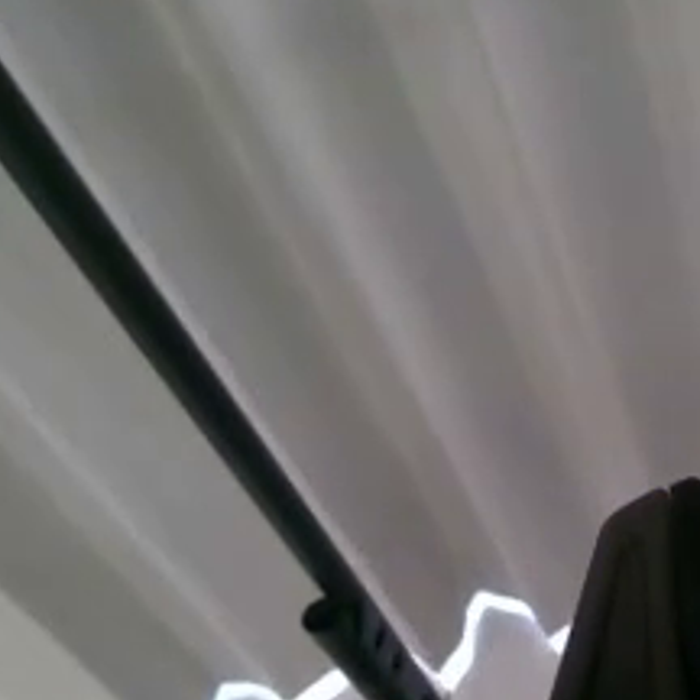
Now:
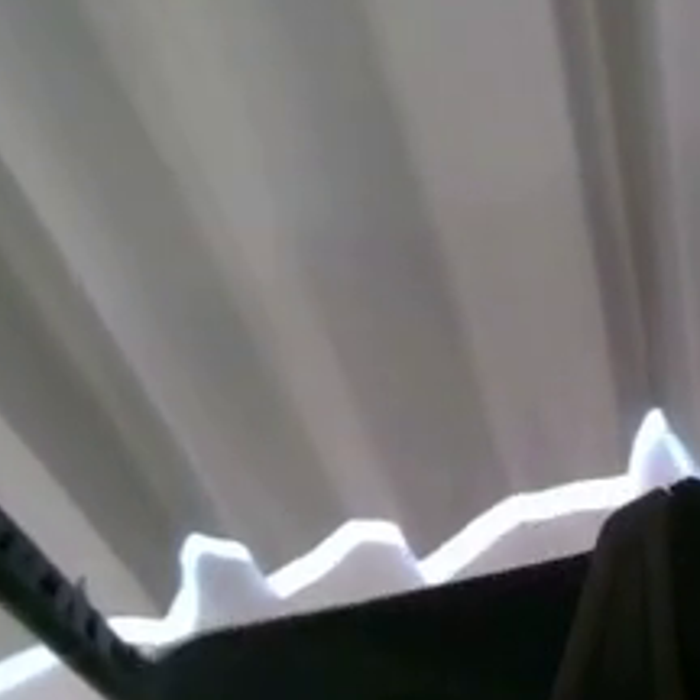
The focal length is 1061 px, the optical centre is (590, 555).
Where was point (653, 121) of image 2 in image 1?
out of view
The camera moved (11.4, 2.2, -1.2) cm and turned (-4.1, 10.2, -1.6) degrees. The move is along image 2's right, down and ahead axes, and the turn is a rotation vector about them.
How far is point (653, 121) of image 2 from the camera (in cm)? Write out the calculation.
Match in image 1: out of view, so can't triangulate
Depth: about 101.6 cm
